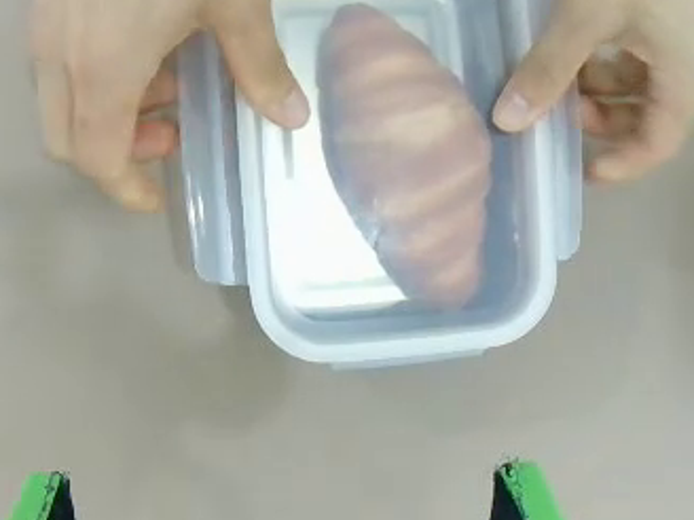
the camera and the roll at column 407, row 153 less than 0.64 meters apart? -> yes
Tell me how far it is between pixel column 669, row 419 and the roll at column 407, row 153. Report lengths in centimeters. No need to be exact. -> 24 centimeters
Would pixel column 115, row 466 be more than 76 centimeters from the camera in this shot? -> no
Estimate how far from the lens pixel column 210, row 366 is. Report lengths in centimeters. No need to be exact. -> 36 centimeters
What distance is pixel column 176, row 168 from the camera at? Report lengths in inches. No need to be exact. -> 14 inches
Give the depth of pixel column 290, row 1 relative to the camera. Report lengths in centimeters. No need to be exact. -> 33 centimeters
